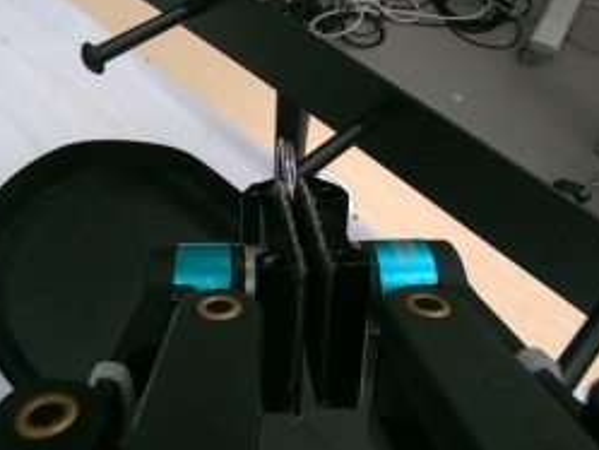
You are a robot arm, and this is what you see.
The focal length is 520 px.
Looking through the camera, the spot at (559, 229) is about 13.0 cm away.
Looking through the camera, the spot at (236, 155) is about 34.2 cm away.
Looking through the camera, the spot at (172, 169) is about 32.6 cm away.
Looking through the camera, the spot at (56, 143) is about 33.5 cm away.
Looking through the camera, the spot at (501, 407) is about 5.7 cm away.
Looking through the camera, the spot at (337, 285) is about 8.3 cm away.
